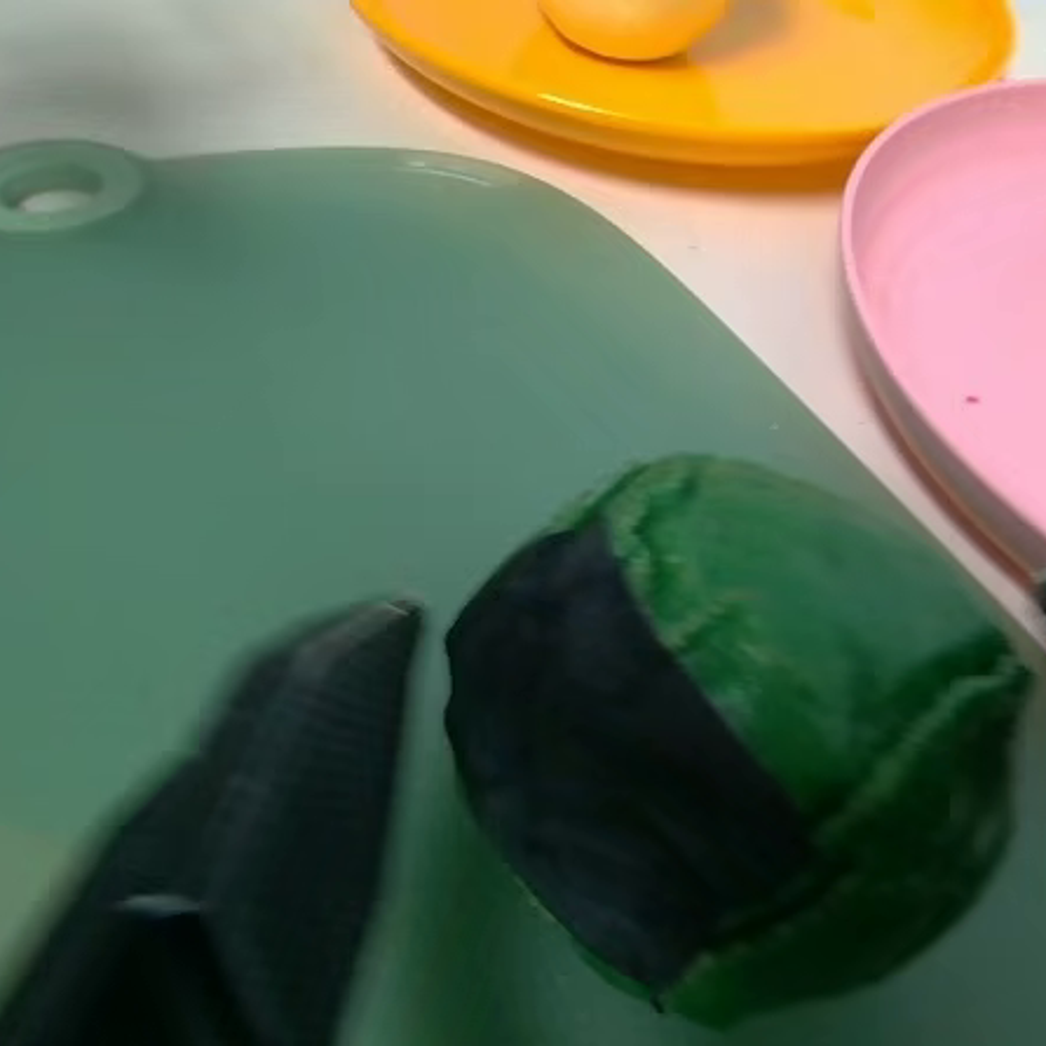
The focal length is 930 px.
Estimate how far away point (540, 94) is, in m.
0.22
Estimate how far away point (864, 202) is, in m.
0.21
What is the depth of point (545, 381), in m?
0.18
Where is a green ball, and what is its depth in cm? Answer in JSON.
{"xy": [735, 704], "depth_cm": 7.4}
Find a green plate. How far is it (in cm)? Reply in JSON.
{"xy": [423, 315], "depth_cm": 18.5}
